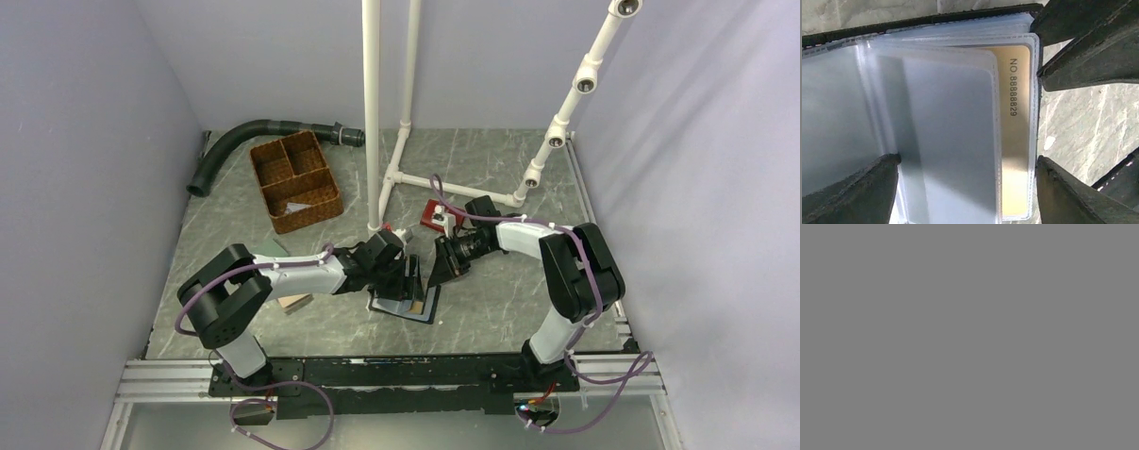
Prompt: Distance of the open card holder seen at (807, 39) from the gripper fingertips (cm)?
Response: 7.9 cm

